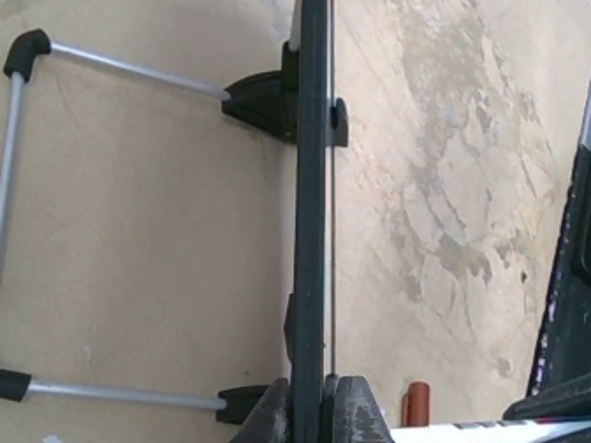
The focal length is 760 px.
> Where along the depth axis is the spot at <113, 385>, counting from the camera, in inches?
About 12 in.
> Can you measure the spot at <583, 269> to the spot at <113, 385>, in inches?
Just about 14 in.
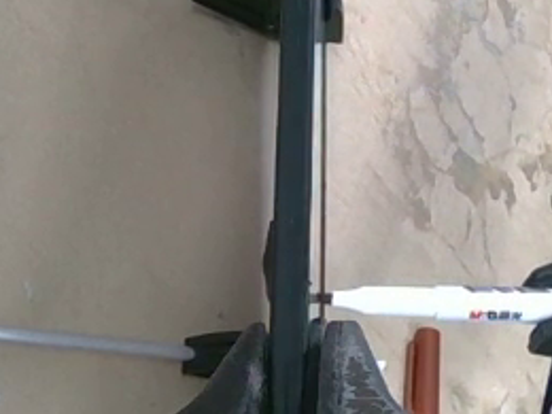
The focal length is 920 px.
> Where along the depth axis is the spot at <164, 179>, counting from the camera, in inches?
About 14 in.
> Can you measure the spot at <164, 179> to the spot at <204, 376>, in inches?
Just about 3 in.
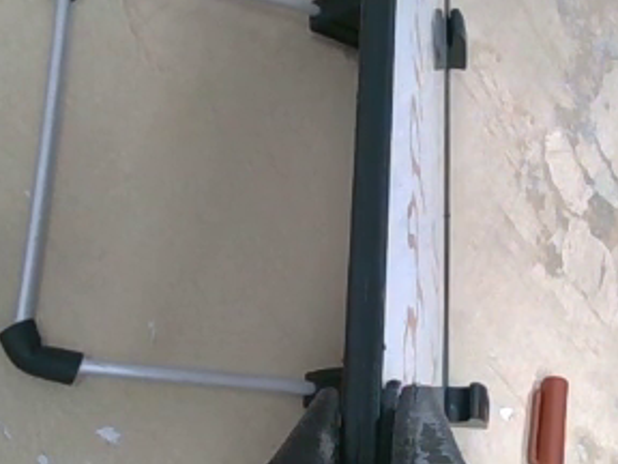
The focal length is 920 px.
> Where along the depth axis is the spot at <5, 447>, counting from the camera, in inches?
About 11 in.
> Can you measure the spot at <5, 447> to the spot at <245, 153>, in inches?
Just about 5 in.
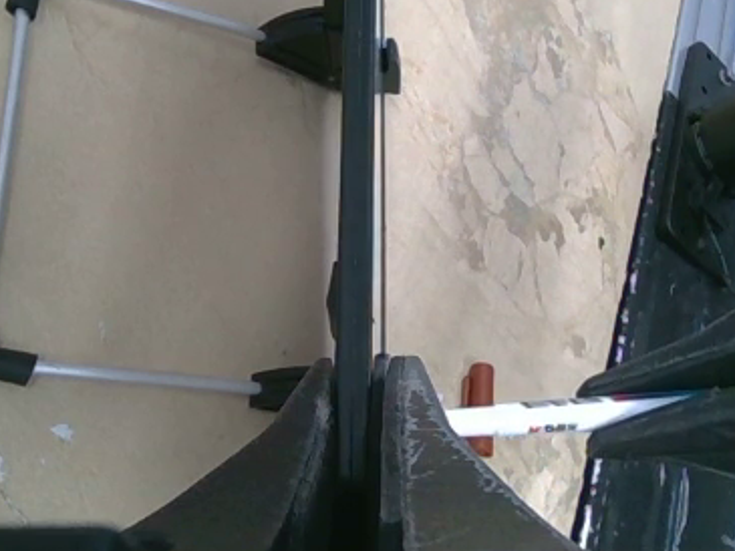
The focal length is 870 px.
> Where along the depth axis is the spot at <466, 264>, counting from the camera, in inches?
About 17 in.
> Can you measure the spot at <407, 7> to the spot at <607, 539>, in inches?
Just about 11 in.
